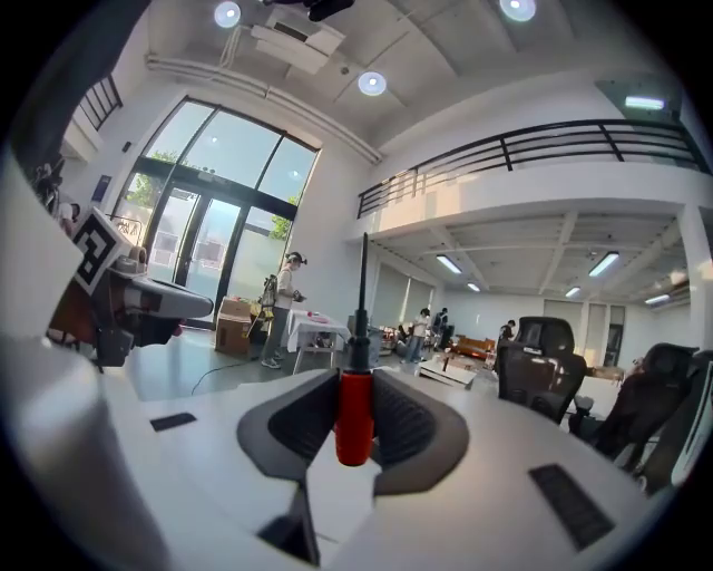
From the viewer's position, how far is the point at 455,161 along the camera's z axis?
6.864 ft

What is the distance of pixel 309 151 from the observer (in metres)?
3.279

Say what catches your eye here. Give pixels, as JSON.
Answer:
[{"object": "screwdriver", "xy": [355, 412]}]

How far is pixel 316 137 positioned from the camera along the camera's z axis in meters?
3.135

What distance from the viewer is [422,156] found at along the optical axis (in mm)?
2752

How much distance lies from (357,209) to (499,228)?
121.88 inches

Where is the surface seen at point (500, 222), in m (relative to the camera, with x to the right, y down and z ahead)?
(2.184, -0.991, 2.046)

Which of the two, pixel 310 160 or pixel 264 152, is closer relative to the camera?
pixel 264 152

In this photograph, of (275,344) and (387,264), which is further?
(387,264)

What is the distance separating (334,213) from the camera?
11.826ft

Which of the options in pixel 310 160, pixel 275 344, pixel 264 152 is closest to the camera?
pixel 275 344

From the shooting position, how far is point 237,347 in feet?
6.940

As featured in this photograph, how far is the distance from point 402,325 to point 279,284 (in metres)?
4.462

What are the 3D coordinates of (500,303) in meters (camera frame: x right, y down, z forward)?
(4.560, 0.556, 4.461)

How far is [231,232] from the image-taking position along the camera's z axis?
2.572m

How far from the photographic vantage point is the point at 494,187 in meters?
1.474

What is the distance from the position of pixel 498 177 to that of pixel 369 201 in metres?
2.787

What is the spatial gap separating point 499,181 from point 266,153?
13.542ft
